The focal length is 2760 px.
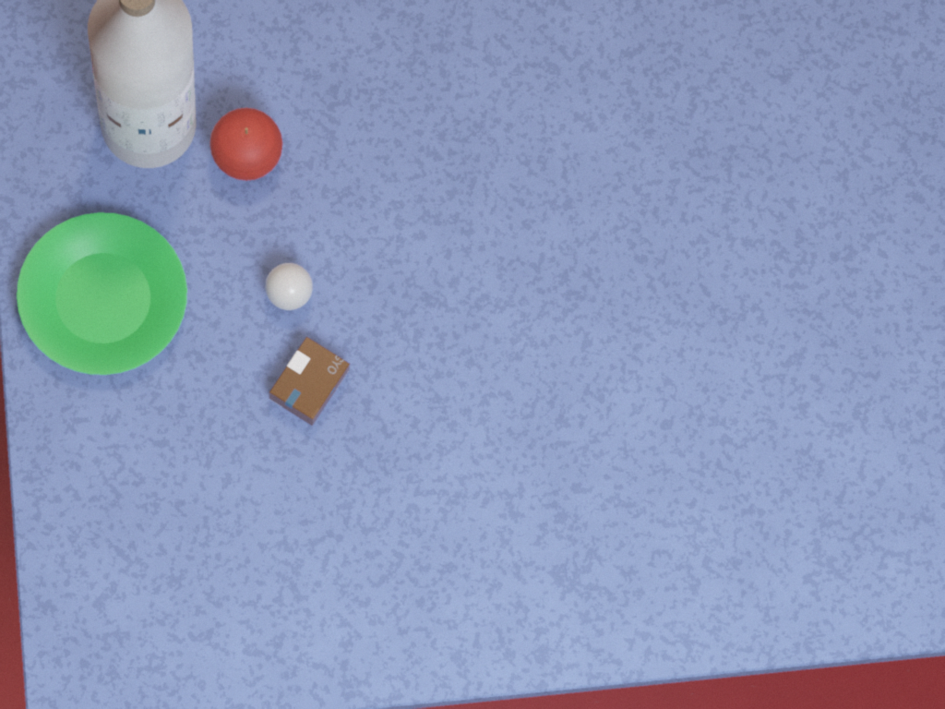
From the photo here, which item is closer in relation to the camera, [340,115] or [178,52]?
[178,52]

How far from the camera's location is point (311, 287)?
250.0cm

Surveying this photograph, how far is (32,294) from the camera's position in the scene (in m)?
2.491

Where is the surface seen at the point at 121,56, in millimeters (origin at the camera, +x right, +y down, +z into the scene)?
(-294, -249, 2308)

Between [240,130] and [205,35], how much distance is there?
0.135 m

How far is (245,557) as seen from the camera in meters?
2.458

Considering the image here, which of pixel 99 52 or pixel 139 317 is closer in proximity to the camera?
pixel 99 52

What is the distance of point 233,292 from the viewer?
99.27 inches

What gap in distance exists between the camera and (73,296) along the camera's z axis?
2504 mm

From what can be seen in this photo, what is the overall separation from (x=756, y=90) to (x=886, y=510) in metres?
0.419

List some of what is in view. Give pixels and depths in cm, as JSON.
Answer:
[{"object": "plate", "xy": [101, 294], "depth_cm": 250.7}]

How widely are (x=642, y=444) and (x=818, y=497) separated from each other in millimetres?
167

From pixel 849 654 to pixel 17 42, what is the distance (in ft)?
3.117

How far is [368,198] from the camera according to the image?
2.556 m

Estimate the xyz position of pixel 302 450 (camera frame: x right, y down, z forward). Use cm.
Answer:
(-15.3, 8.6, 248.8)

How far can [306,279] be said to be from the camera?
249.4 centimetres

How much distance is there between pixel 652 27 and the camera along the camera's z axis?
2.624m
